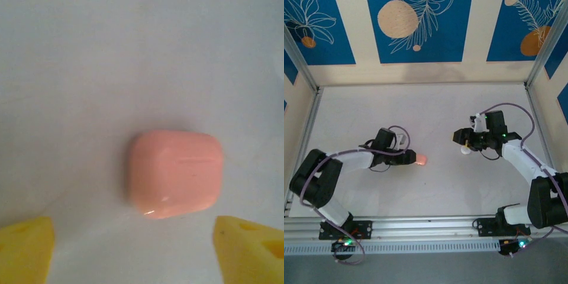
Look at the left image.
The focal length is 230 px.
Input: Tell me by how much the spot at (256, 16) is farther from the camera than the spot at (72, 276).
Output: 8.8 centimetres
Input: Straight-line distance, the case at pixel (175, 173) to the spot at (72, 276)?
Output: 6.7 centimetres
Input: The case at pixel (175, 173) is less than 24 centimetres from camera, true?
Output: yes
Input: Distance of the spot at (65, 71) from the lens?
Output: 10.0 centimetres
Input: Work out whether the spot at (212, 96) or the spot at (112, 37) is the more distant one.
Output: the spot at (212, 96)
Input: How far is it from the spot at (212, 96) over to the spot at (65, 71)?
Output: 10.2 centimetres
